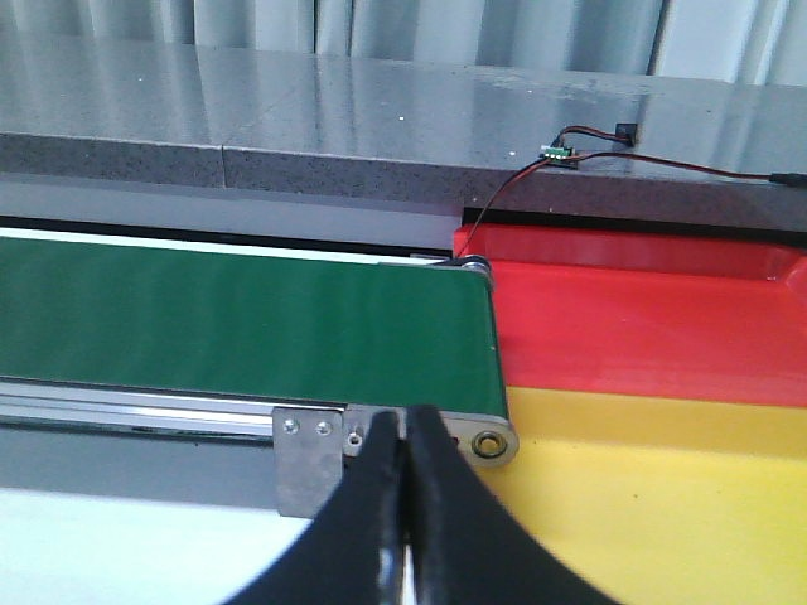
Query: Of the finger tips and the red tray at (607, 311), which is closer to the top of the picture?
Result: The red tray at (607, 311).
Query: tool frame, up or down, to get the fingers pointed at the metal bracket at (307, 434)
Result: down
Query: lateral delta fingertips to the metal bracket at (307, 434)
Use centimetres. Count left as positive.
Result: 4.7
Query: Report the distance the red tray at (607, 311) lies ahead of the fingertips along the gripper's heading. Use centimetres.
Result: 37.7
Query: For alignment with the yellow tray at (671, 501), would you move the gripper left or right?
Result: right
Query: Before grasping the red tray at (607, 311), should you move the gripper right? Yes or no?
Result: Yes.
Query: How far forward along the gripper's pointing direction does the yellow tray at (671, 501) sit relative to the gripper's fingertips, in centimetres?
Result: 17.7
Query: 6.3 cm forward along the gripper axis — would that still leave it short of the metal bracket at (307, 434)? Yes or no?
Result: Yes.
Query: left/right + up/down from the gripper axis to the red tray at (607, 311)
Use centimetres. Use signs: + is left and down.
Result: [-16.5, 12.7]
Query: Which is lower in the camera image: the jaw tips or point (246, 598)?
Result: Point (246, 598).
